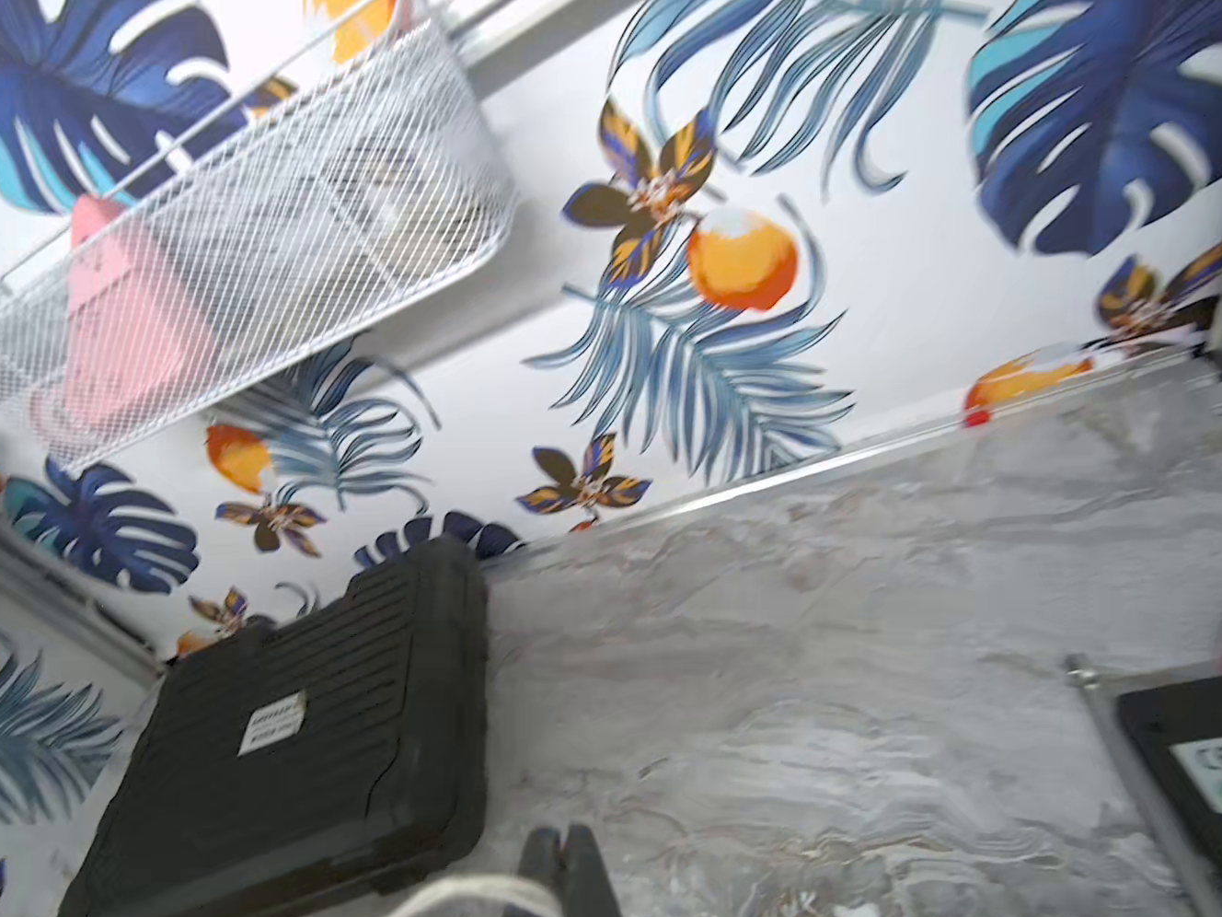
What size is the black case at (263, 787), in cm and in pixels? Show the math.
True size ≈ 37.1 cm
Edges: (76, 877), (483, 682)
Apparent size = √((483 − 76)² + (877 − 682)²) = 451 px
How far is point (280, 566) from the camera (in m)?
0.757
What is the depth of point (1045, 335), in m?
0.499
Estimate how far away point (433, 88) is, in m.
0.353
